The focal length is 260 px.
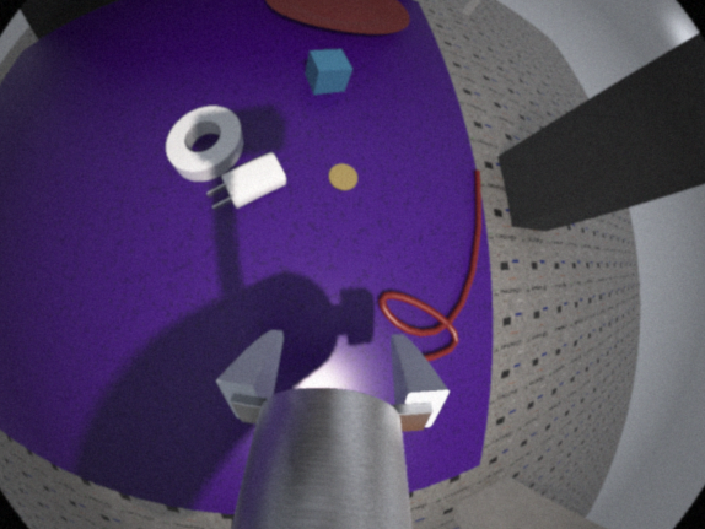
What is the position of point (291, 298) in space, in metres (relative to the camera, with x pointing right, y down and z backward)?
(-0.046, 0.026, -0.190)

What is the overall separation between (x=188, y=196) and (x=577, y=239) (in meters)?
2.309

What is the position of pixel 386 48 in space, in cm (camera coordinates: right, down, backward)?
(4.4, -28.0, -25.3)

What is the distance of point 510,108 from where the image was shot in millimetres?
1458

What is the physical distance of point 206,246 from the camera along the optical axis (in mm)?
177

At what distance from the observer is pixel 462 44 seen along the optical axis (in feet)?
4.793

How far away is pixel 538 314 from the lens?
1.248 m

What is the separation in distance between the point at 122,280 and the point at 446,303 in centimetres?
28.3

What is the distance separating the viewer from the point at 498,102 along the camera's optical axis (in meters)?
1.421

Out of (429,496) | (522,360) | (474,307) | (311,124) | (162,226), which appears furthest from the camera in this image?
(522,360)

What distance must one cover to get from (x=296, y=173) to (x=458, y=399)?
258 mm

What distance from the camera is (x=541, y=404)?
1204mm

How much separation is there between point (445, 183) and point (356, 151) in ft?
0.309

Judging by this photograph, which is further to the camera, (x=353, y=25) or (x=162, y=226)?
(x=353, y=25)

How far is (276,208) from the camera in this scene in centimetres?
19.5

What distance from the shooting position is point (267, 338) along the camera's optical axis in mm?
144

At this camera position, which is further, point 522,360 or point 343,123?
point 522,360
